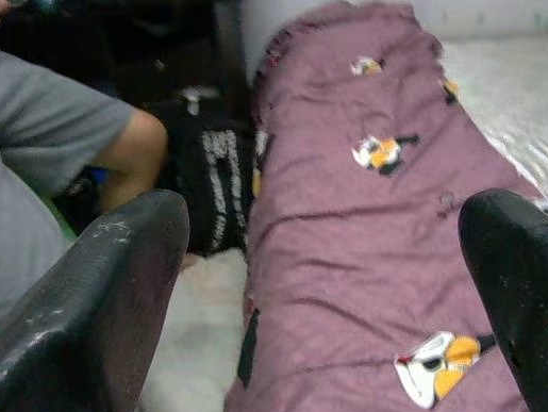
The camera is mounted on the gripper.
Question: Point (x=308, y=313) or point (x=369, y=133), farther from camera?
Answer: Point (x=369, y=133).

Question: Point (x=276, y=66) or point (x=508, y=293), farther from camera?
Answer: Point (x=276, y=66).

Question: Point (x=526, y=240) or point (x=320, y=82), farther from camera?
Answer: Point (x=320, y=82).

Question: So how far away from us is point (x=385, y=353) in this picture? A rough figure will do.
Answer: 459 mm.

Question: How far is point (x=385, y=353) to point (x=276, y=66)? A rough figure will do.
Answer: 930 mm.

